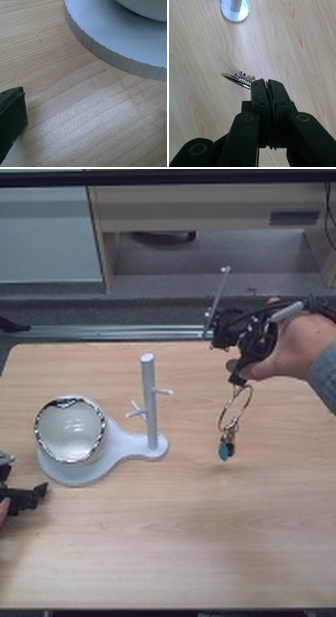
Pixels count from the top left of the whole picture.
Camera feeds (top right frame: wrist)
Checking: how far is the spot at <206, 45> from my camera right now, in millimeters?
325 millimeters.

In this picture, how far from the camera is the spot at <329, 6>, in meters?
0.355 meters.

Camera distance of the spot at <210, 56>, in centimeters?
32.9 centimeters.

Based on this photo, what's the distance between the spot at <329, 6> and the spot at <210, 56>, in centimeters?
29.3 centimeters.

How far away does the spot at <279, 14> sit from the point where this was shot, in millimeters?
340 millimeters.

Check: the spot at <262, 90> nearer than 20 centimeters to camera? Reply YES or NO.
YES.

